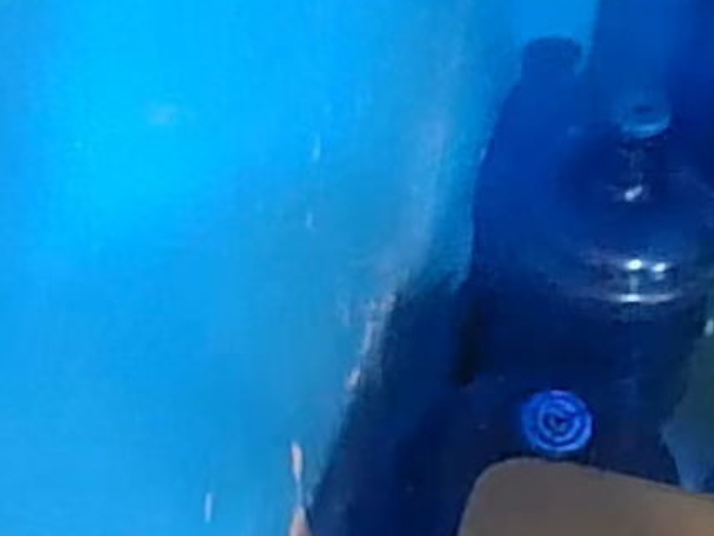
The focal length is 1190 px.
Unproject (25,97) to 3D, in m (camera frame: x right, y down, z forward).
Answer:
(-0.106, -0.054, 0.413)

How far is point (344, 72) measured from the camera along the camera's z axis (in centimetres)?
76.4

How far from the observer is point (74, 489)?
499mm

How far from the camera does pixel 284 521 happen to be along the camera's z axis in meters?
0.813

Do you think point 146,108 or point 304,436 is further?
point 304,436

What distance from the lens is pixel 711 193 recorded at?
44.59 inches

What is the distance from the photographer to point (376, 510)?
1092 mm

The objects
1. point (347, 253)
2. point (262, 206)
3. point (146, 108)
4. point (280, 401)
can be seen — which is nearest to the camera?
point (146, 108)

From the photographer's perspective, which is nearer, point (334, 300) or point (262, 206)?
point (262, 206)

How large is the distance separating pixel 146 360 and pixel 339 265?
296 mm

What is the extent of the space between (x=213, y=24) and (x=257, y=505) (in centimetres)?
31.5

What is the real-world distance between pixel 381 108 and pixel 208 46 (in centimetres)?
30.7

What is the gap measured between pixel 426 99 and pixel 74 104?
1.811ft

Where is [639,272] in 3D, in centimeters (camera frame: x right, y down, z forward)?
(28.3, 0.3, 117.1)

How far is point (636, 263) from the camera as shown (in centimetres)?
116.7

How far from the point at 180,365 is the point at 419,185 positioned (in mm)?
447

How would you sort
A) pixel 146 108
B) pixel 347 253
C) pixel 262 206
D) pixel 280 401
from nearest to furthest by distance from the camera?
pixel 146 108 → pixel 262 206 → pixel 280 401 → pixel 347 253

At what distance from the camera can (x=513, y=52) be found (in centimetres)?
131.6

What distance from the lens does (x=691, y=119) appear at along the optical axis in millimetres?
1115

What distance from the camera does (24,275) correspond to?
0.435m

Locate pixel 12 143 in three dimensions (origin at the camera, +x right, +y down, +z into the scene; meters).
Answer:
(-0.110, -0.039, 0.411)

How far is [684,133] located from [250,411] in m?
0.608
